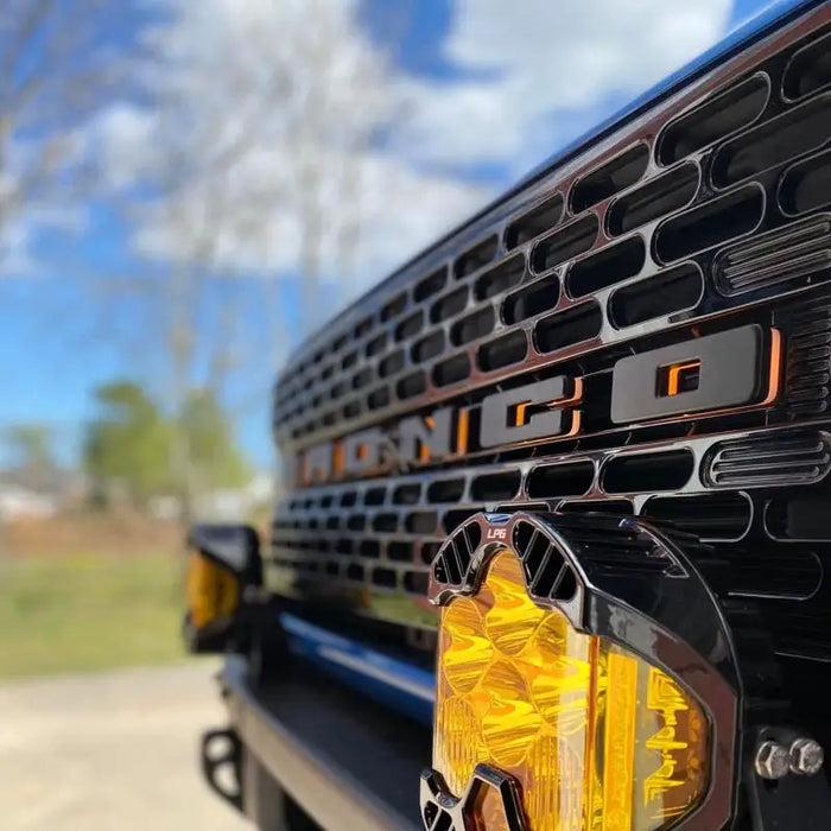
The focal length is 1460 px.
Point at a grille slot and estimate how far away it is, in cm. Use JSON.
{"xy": [715, 119], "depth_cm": 78.1}
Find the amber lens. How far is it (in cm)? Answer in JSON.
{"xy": [562, 716], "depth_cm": 73.2}
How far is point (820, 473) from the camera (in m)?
0.72
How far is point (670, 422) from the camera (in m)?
0.78
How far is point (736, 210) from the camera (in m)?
0.77
